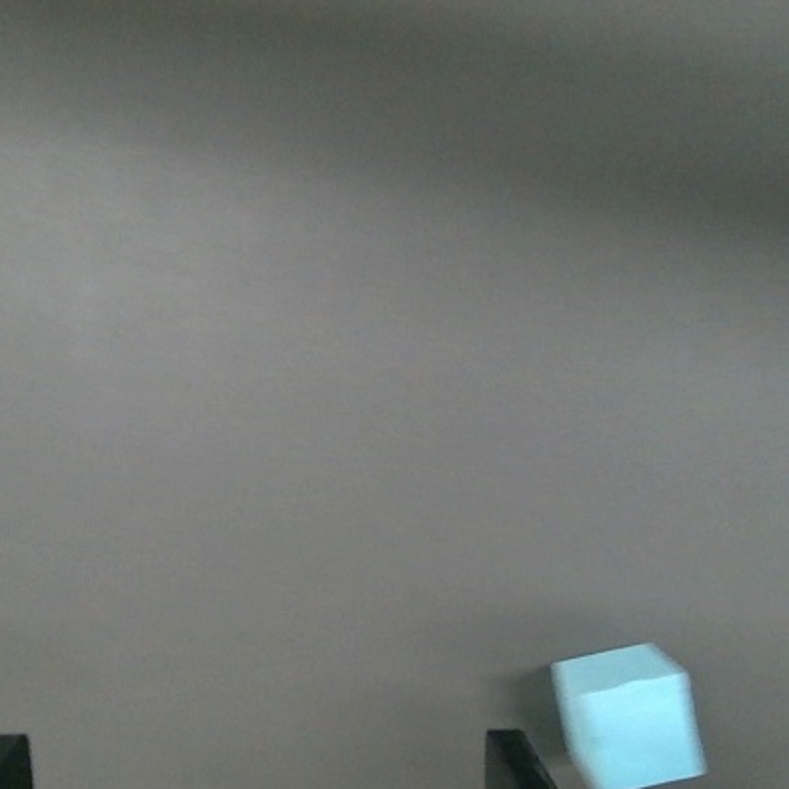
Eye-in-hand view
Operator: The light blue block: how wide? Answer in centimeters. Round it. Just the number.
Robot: 7
